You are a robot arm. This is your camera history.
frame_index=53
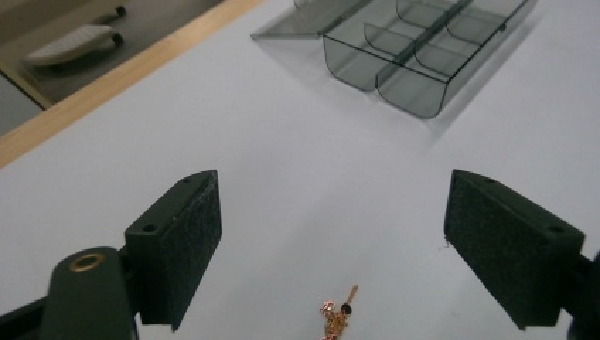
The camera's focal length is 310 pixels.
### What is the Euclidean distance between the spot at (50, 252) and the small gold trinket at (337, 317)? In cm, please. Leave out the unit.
23.2

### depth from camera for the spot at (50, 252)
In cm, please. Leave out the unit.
24.4

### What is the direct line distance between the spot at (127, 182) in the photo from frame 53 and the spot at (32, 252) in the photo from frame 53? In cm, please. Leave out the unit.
8.9

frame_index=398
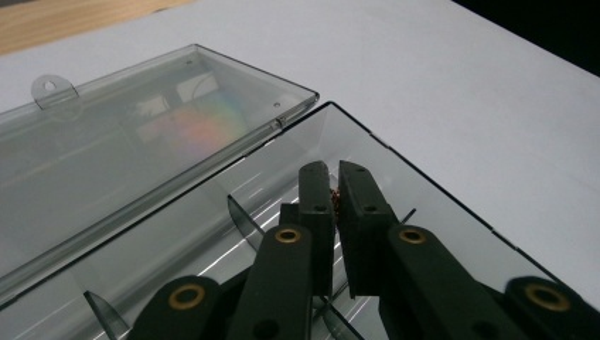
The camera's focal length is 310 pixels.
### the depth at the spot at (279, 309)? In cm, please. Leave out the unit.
5.0

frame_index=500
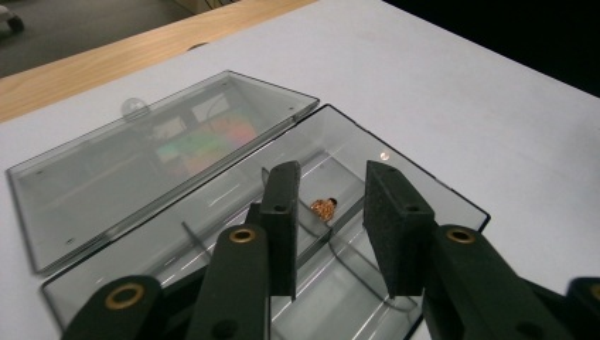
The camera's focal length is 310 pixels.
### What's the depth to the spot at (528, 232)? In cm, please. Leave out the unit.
21.4

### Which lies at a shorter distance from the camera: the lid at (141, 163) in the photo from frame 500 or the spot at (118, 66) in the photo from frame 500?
lid at (141, 163) in the photo from frame 500

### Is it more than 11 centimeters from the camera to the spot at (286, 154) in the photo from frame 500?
Yes.

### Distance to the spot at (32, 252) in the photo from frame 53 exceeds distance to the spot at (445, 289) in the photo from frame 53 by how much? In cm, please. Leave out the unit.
6.2

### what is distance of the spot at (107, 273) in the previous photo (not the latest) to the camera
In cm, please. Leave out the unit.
10.8

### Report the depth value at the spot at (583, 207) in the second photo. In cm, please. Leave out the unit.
18.9

